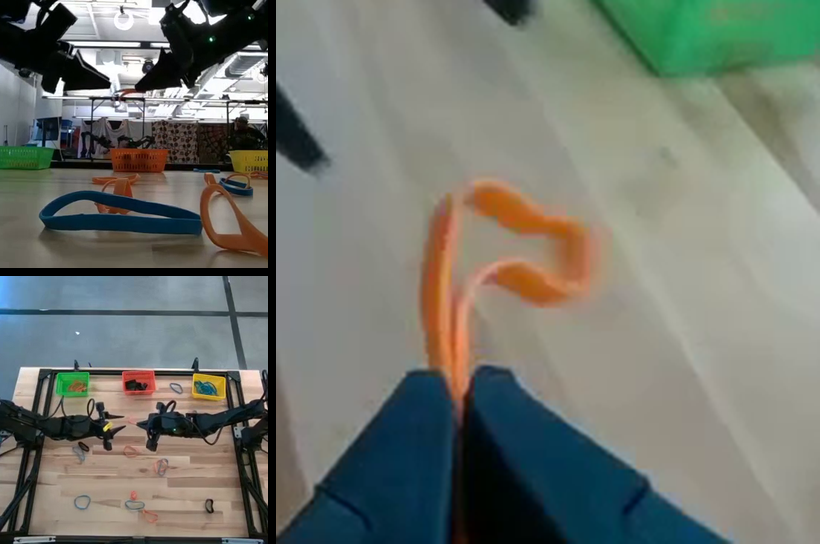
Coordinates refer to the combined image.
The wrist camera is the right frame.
- In this image, which is closer: pixel (542,488) or pixel (737,156)?
- Out of pixel (542,488) and pixel (737,156), closest to the camera is pixel (542,488).
- which one closer to camera, pixel (804,142) or pixel (792,537)?
- Between pixel (792,537) and pixel (804,142), the nearer to the camera turns out to be pixel (792,537).
- Pixel (786,525) and pixel (455,476): which one is nearer to the camera?
- The nearer to the camera, of pixel (786,525) and pixel (455,476), is pixel (455,476).
- Report the point-to-point distance between pixel (792,537) and pixel (542,488).
- Pixel (542,488) lies at a distance from pixel (792,537) of about 23.3 cm.
